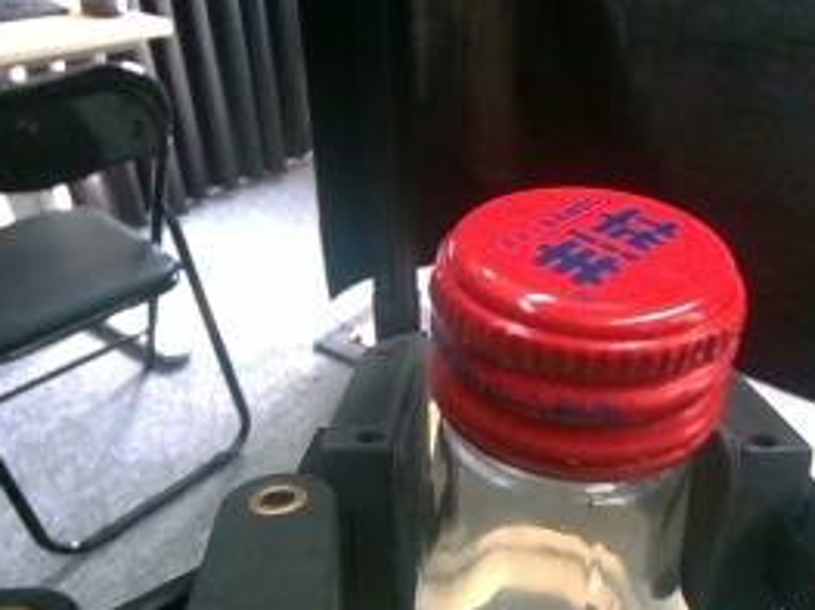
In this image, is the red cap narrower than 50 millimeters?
yes

